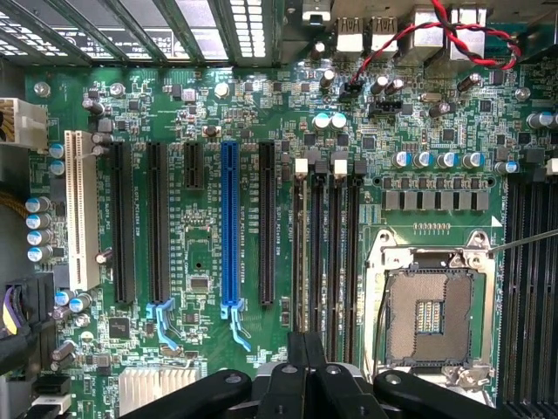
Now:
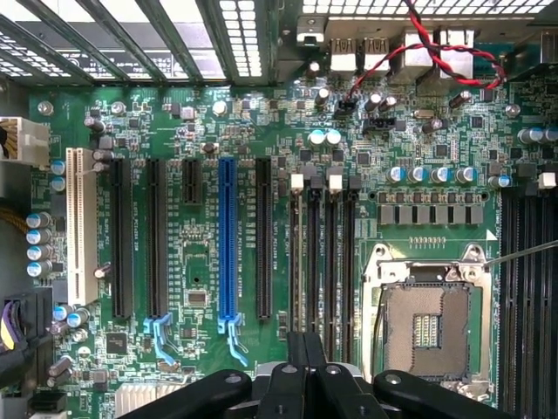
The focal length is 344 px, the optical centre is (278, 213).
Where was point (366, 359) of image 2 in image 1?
[368, 344]
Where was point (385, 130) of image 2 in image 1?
[392, 114]
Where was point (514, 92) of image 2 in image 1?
[525, 74]
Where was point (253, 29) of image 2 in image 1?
[258, 5]
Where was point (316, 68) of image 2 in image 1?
[322, 49]
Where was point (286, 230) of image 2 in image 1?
[289, 216]
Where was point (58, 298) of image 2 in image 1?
[60, 284]
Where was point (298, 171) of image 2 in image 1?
[302, 155]
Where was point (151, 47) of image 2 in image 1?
[151, 26]
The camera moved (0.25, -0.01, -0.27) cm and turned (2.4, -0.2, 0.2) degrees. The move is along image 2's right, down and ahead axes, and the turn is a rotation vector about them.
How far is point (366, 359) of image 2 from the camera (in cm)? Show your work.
Same point in image 1: (368, 344)
Lens distortion: small
Without the rotation = (368, 344) rotated by (-2.4, 0.2, -0.2) degrees = (371, 361)
Parallax in x = 371 - 366 = 5 px, too small to triangulate
Estimated depth ≈ 20.2 cm
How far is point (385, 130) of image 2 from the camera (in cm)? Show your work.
Same point in image 1: (392, 114)
Lens distortion: small
Without the rotation = (392, 114) rotated by (-2.4, 0.2, -0.2) degrees = (392, 129)
Parallax in x = 392 - 385 = 7 px, too small to triangulate
Estimated depth ≈ 19.7 cm
